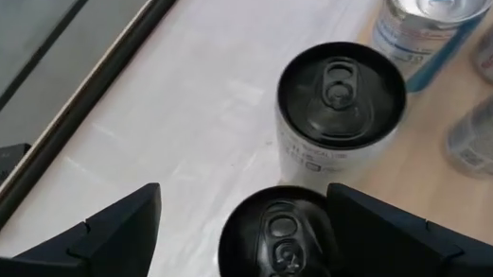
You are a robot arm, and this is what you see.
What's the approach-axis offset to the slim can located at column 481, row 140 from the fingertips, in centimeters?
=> 10.5 cm
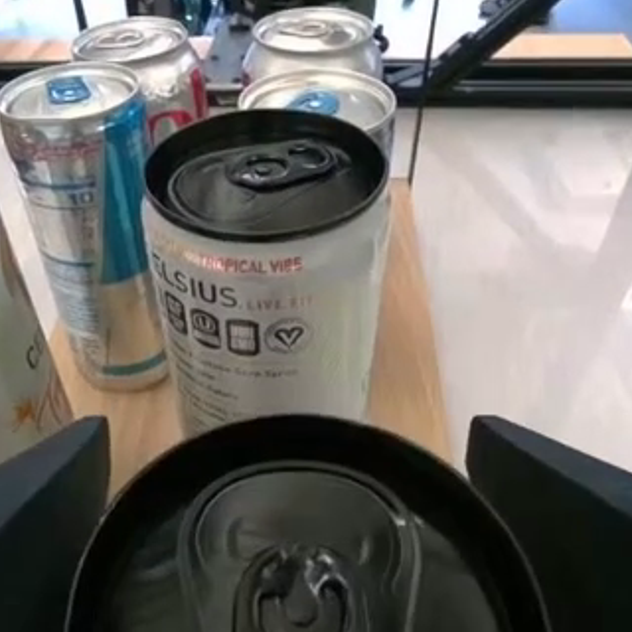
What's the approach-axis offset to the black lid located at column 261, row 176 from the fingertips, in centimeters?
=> 5.6 cm
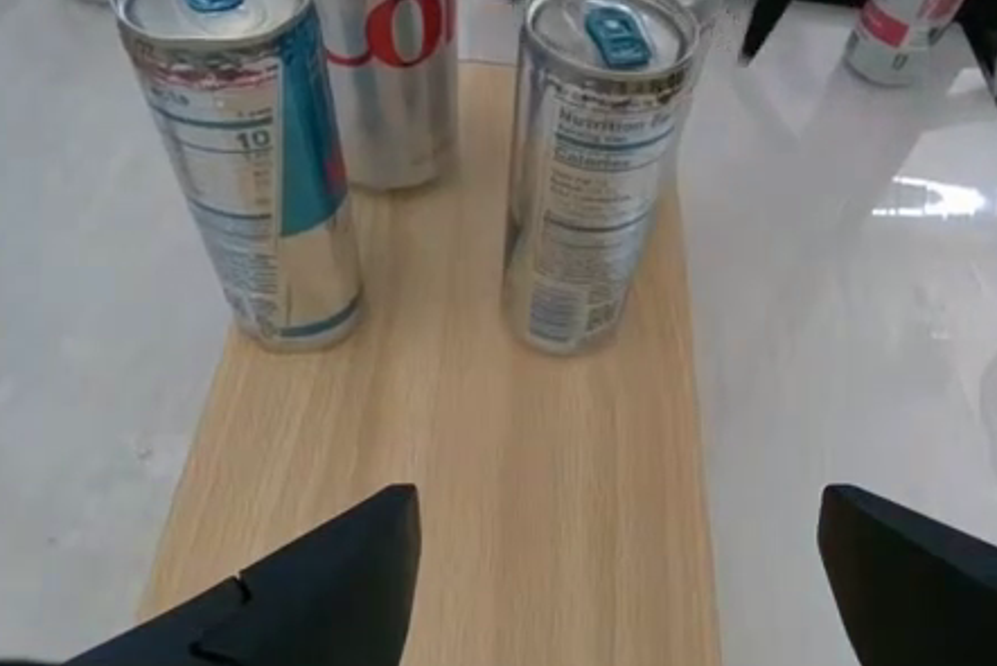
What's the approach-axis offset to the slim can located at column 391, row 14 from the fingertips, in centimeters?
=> 22.3 cm
